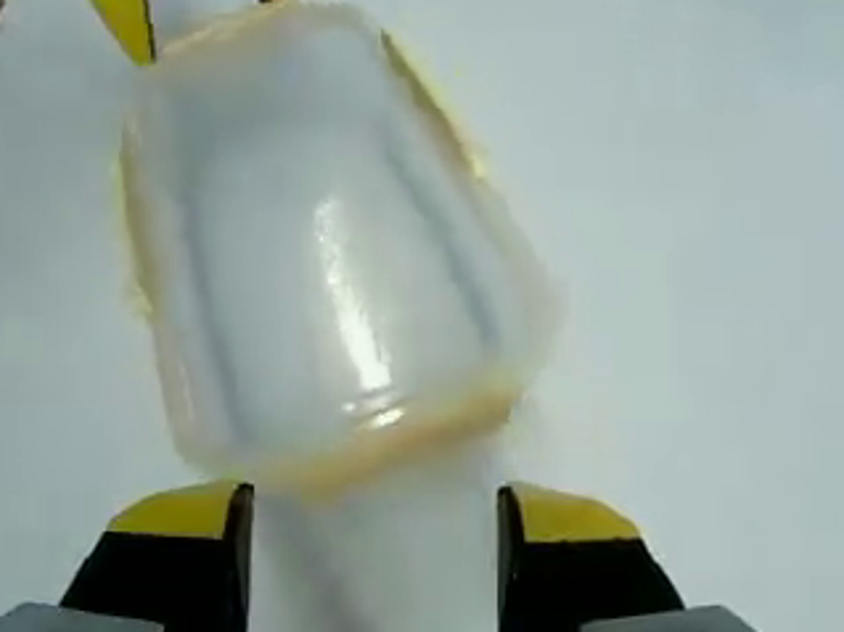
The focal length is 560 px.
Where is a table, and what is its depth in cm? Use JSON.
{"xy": [816, 183], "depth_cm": 22.7}
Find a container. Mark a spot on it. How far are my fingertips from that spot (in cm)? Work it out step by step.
Where the fingertips would meet: pixel (408, 474), depth ≈ 12.8 cm
Container: pixel (326, 236), depth ≈ 24.6 cm
Ahead = object depth − fingertip depth = 24.6 − 12.8 = 11.8 cm
Right of the fingertips ≈ -2.6 cm
Down from the fingertips ≈ -5.9 cm
Straight-line distance = √(ahead² + right² + down²) = √(11.8² + (-2.6)² + (-5.9)²) = 13.4 cm
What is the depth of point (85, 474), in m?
0.203
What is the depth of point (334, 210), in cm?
25.3
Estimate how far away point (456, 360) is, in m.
0.210
